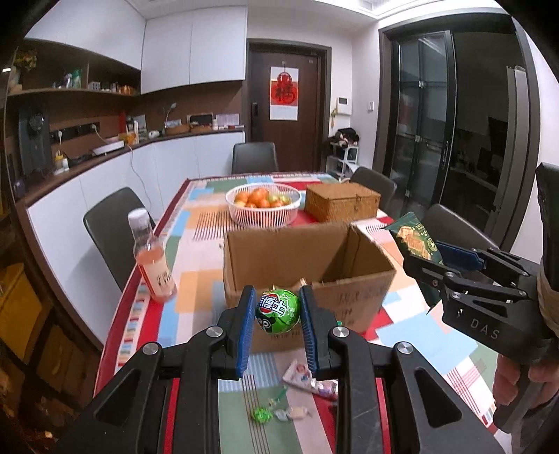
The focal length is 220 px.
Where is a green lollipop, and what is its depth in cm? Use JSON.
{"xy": [278, 311], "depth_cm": 10.2}
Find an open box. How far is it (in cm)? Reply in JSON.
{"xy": [307, 276], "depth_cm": 42.9}
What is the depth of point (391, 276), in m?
0.27
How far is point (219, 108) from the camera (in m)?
1.90
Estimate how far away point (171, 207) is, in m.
0.82
